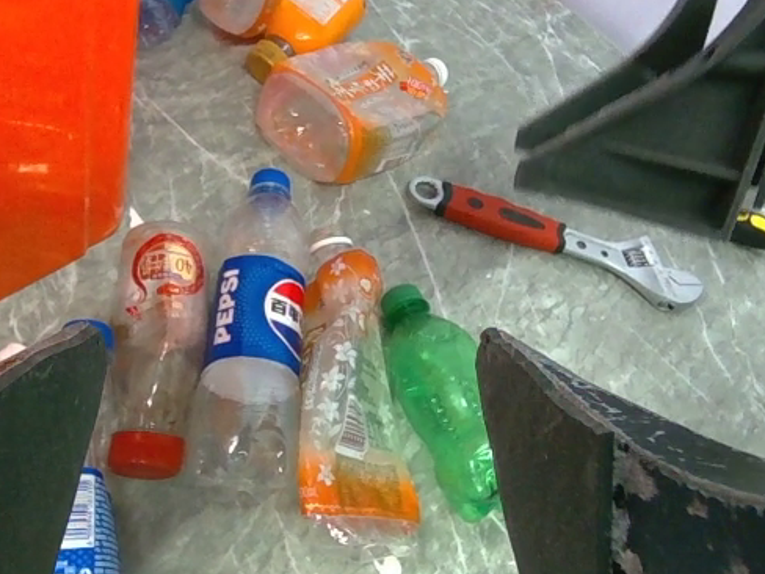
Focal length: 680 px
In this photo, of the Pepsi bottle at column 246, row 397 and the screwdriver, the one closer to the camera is the Pepsi bottle.
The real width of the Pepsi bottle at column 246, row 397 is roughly 5.5 centimetres.
